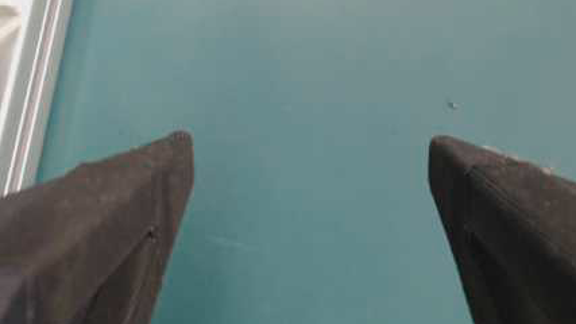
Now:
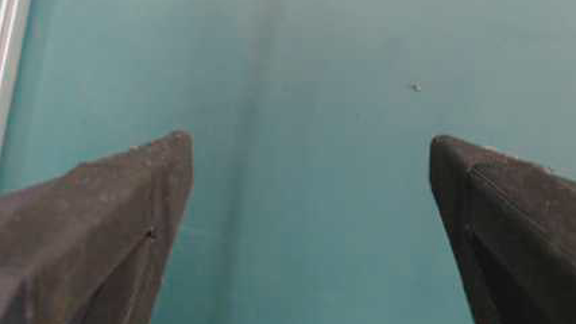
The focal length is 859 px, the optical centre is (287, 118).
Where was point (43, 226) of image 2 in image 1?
on the gripper
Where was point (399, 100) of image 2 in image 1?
[435, 118]
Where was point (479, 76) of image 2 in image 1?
[515, 95]
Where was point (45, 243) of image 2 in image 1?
on the gripper
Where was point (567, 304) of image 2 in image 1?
on the gripper
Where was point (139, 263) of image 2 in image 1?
on the gripper
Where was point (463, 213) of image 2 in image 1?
on the gripper
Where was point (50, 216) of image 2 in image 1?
on the gripper
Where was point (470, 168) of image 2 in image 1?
on the gripper
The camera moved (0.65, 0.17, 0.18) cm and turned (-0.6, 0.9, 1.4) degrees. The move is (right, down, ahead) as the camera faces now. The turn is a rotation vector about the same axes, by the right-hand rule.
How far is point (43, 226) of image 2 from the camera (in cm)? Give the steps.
In image 1: it moves with the camera, so can't triangulate
Depth by eye: about 10.3 cm
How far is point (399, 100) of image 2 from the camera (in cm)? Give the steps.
In image 1: (435, 118)
Lens distortion: small
Without the rotation = (435, 118) rotated by (0.6, -0.9, -1.4) degrees = (421, 106)
Shift in x = 421 - 399 = 22 px
Pixels from centre = 421 - 287 = 134 px
Depth = (focal length * move right - pixels from centre * move ahead) / shift = (859 * 0.65 - 134 * 0.18) / 22 = (558.35 - 24.12) / 22 = 534.23 / 22 = 24.3 cm
